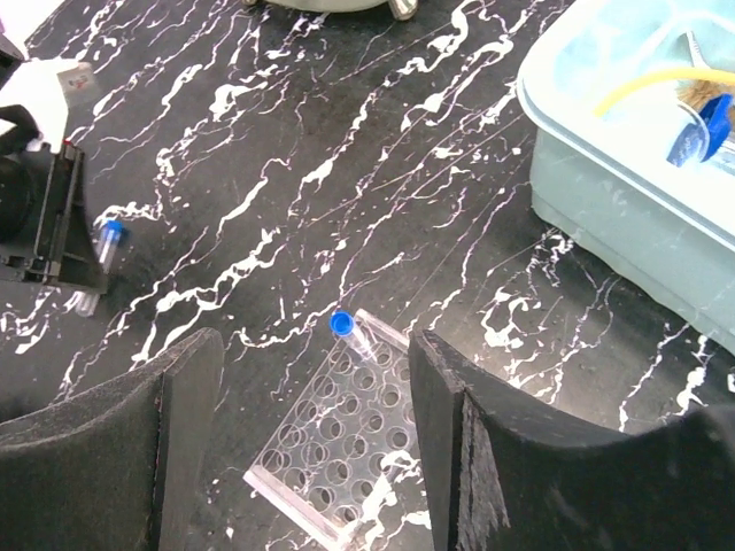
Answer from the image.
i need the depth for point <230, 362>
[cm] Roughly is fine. about 37 cm
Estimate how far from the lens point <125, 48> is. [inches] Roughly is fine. about 19 in
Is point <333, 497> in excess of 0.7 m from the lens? no
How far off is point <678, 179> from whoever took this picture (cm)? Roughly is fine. about 22 cm
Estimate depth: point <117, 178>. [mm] about 438 mm
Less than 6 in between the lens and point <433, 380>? yes
